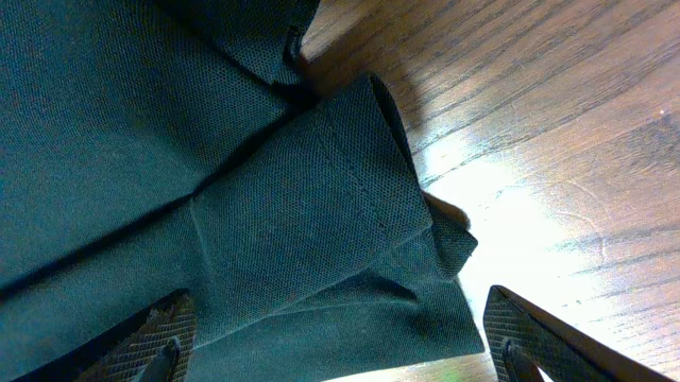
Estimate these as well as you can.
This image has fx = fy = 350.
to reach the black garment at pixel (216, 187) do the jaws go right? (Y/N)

N

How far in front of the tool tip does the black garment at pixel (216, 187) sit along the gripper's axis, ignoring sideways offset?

37 millimetres

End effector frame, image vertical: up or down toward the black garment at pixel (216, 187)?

up

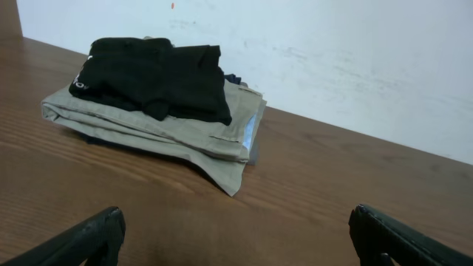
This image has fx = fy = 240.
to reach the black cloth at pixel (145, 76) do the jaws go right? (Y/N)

N

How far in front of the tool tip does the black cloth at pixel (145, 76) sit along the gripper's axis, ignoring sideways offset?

252 millimetres

